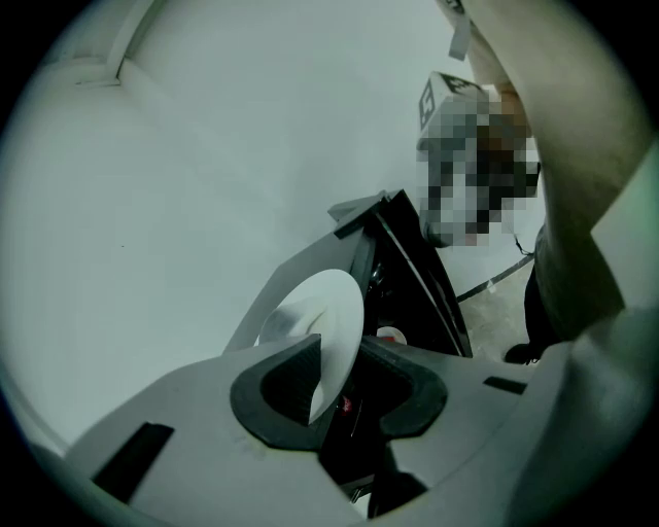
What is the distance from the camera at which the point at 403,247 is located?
0.868 ft

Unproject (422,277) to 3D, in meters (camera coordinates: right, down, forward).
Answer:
(0.190, 0.030, 0.304)

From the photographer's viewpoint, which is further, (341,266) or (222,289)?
(222,289)

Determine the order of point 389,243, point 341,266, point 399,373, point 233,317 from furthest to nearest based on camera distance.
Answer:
point 233,317 > point 389,243 > point 341,266 > point 399,373

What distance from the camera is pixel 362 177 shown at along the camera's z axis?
1.643ft

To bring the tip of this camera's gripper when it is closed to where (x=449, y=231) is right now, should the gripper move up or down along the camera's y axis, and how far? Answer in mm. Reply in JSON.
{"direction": "up", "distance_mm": 79}

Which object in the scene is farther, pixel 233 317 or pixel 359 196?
pixel 359 196

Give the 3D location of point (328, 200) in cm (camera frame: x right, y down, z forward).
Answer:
(-1.6, -23.5, 55.2)

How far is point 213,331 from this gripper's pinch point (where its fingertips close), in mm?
463

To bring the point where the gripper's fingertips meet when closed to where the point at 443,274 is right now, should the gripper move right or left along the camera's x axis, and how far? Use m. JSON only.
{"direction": "right", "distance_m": 0.226}

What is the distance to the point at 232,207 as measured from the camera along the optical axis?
0.534 m

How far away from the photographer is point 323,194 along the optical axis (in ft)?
1.769

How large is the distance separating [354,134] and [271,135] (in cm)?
28.3

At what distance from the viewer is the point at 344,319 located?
10.6 centimetres

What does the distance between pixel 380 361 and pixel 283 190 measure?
600mm

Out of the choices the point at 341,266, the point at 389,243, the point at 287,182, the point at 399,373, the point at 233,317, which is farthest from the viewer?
the point at 287,182

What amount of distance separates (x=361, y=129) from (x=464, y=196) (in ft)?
1.636

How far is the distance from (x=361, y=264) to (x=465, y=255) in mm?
835

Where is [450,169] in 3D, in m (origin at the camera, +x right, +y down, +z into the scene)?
(0.097, -0.079, 0.100)

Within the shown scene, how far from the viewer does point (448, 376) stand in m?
0.043

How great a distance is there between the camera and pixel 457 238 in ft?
0.346

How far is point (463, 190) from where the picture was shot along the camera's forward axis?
95mm

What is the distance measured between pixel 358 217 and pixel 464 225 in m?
0.135

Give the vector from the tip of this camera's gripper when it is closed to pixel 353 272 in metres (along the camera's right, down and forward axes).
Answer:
(0.011, -0.045, 0.030)

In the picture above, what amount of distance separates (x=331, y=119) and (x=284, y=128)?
0.513 ft

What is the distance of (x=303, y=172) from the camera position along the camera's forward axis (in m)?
0.497
